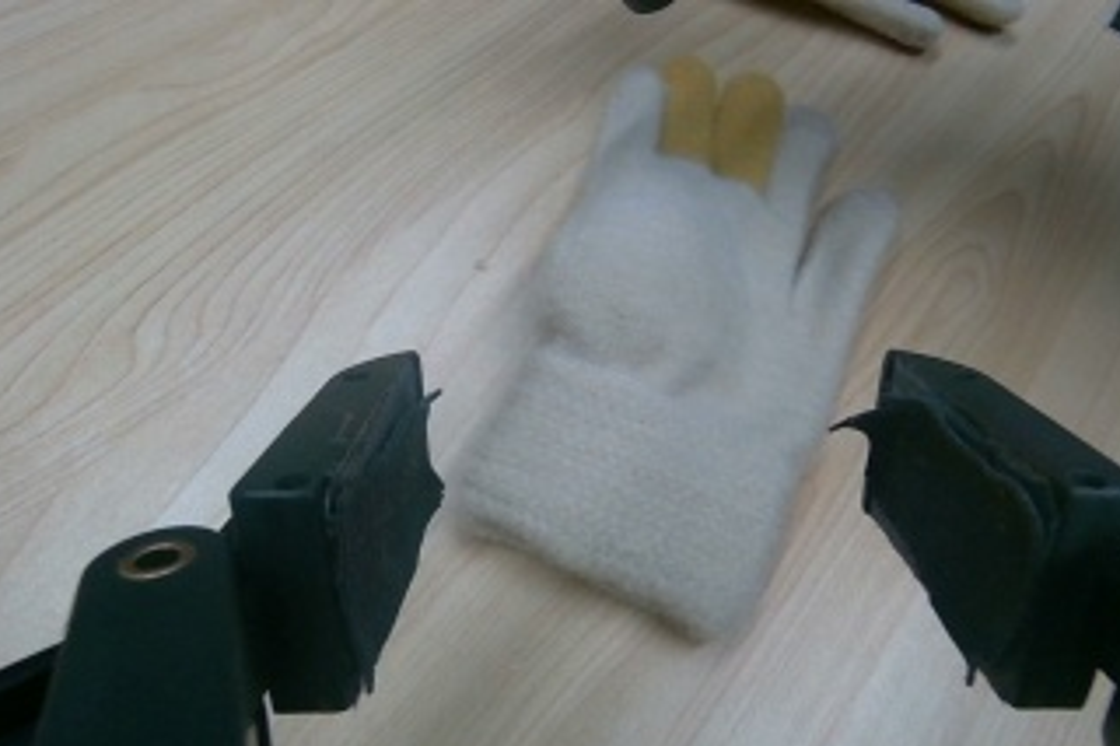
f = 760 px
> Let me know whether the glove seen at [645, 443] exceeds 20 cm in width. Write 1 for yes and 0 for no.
0
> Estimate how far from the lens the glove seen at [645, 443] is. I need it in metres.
0.189
